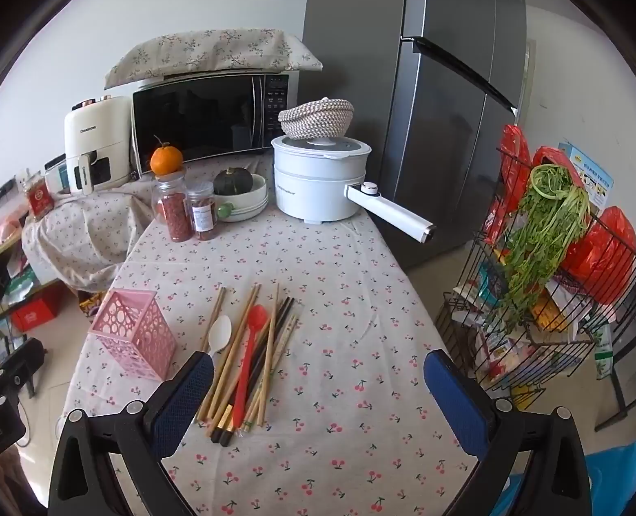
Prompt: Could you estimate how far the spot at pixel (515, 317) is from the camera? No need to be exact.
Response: 0.26 m.

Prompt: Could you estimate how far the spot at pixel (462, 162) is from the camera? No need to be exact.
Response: 0.74 m.

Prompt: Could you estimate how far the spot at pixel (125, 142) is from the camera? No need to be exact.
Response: 0.53 m.

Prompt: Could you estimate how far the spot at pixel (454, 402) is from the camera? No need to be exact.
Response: 0.07 m.

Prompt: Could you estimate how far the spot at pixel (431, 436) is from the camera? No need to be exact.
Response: 0.22 m.

